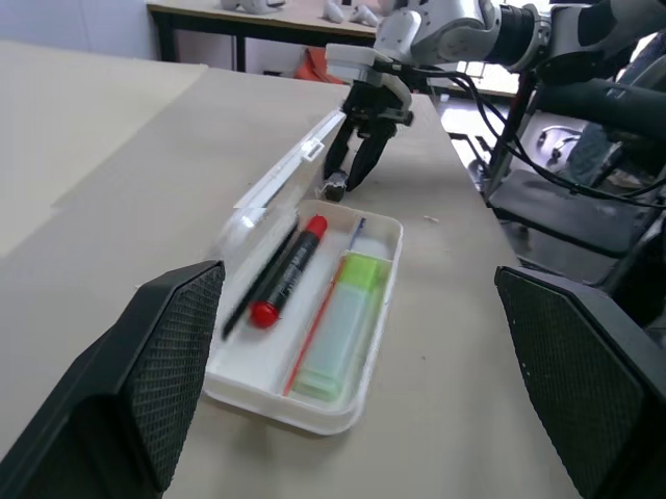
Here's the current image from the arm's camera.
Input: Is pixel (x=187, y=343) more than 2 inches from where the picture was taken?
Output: Yes.
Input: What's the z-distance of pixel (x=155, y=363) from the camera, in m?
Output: 0.065 metres.
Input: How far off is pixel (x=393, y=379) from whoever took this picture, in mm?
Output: 225 millimetres.
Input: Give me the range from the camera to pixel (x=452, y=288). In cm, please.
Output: 29.8 centimetres.
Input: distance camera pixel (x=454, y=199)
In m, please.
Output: 0.416 metres.
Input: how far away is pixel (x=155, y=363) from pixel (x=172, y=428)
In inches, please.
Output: 0.6 inches.
